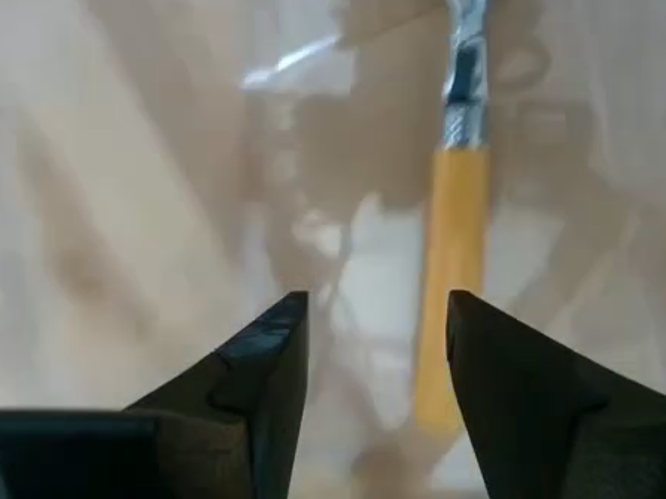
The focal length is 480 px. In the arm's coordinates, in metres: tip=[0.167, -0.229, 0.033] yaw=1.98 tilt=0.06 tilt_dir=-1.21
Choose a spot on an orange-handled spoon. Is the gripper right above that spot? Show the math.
Orange-handled spoon: at (459, 262)
Spot straight below the gripper: (372, 250)
Gap right in the picture ≈ 0.024 m
Gap up in the picture ≈ 0.000 m
Picture right, in the arm's axes = (cos(yaw), sin(yaw)) = (cos(1.98), sin(1.98)) = (-0.398, 0.917)
Picture up, in the arm's axes = (-sin(yaw), cos(yaw)) = (-0.917, -0.398)
Move = gap right × picture right + gap up × picture up = 0.024 × (-0.398, 0.917) + 0.000 × (-0.917, -0.398) = (-0.010, 0.022) m
Goal = tip + move = (0.167, -0.229) + (-0.010, 0.022) = (0.157, -0.207) m
Distance to move = √((-0.010)² + 0.022²) = 0.024 m
Lined up (within 0.02 m)? 0.024 ≥ 0.02, so no
